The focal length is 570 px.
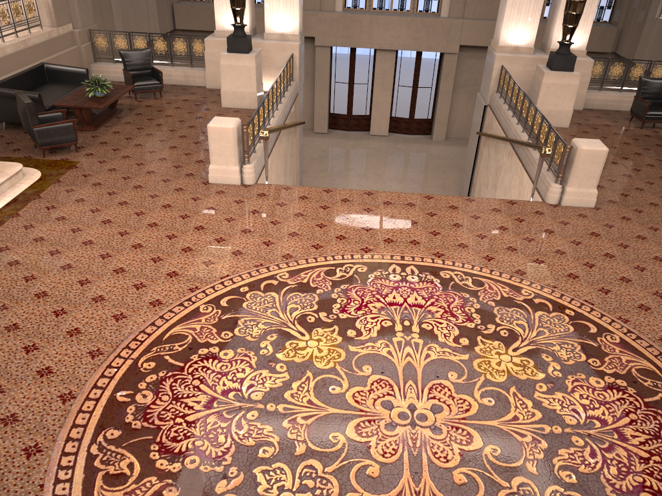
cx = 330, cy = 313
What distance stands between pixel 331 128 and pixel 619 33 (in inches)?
364

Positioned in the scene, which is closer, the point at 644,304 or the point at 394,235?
the point at 644,304

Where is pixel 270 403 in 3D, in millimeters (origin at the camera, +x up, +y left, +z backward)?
(-710, 473, -4458)

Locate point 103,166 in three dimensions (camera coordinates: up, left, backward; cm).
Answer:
(215, 332, -833)

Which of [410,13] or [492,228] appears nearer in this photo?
[492,228]

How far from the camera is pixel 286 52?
11619 mm

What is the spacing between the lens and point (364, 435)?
422cm

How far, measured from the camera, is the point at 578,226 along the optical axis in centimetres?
727

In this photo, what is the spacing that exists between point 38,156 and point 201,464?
6693 mm

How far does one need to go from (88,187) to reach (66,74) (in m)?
4.23

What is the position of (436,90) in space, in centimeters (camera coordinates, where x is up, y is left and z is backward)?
(731, -347, -1870)

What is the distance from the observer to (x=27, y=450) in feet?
13.1

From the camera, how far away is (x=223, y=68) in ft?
34.8

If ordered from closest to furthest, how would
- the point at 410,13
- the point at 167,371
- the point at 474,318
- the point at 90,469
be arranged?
the point at 90,469 < the point at 167,371 < the point at 474,318 < the point at 410,13

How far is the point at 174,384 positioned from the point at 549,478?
9.57ft

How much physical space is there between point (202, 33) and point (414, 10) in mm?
6738

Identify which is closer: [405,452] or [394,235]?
[405,452]

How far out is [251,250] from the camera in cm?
643

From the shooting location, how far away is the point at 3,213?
6957mm

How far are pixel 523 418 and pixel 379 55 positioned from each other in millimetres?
16100

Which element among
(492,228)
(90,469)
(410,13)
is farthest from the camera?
(410,13)

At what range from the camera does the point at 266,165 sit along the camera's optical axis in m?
7.83

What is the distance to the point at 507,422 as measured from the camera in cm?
439
